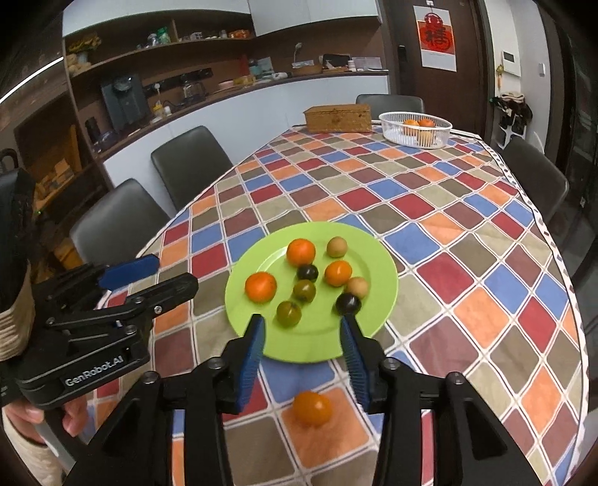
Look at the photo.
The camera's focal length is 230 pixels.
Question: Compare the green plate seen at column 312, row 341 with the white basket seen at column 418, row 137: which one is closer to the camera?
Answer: the green plate

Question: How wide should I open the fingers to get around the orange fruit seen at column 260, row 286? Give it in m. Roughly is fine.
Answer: 0.04 m

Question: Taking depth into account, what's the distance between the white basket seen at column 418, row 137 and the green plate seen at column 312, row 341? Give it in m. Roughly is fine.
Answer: 0.69 m

